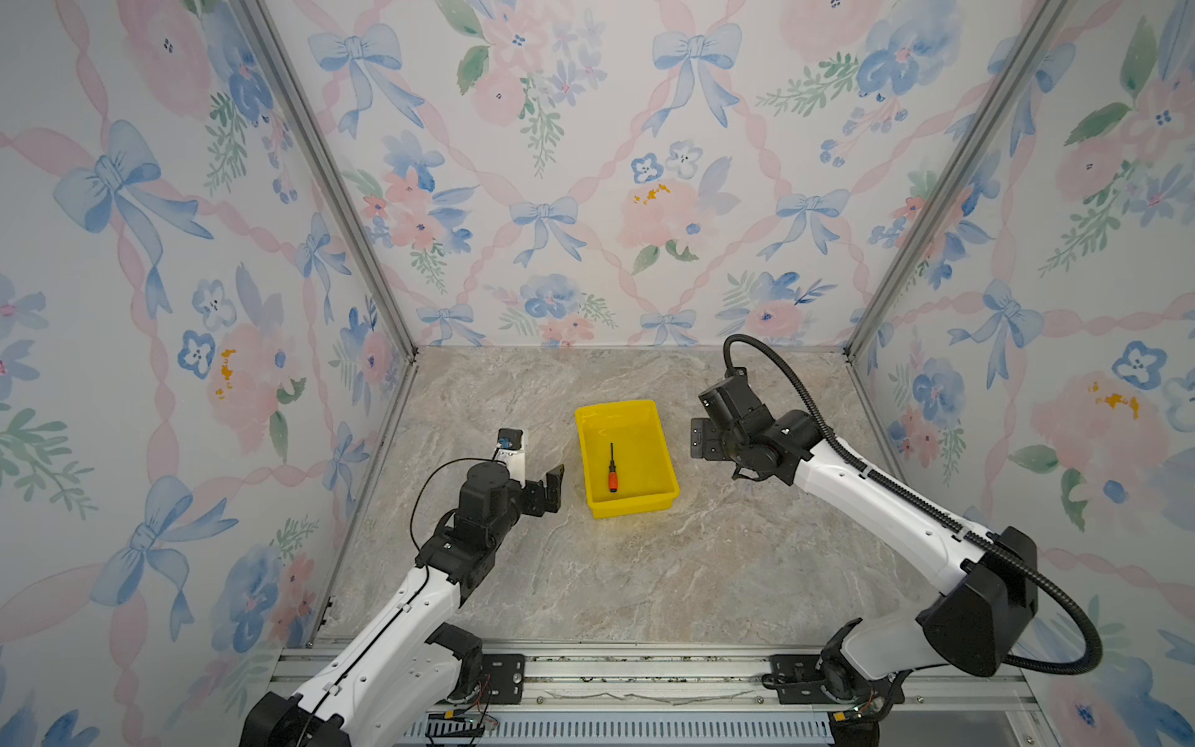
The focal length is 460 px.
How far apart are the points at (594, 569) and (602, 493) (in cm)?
15.7
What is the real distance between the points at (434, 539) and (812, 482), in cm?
47.3
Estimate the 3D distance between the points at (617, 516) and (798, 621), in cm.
37.0
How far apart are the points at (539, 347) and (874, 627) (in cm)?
93.1
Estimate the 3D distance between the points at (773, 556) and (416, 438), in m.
0.799
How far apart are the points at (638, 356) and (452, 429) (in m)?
0.498
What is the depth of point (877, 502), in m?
0.481
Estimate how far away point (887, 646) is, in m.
0.575
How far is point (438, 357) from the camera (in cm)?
122.3
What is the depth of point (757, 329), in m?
1.215
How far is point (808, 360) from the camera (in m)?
1.203
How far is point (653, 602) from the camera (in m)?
0.834
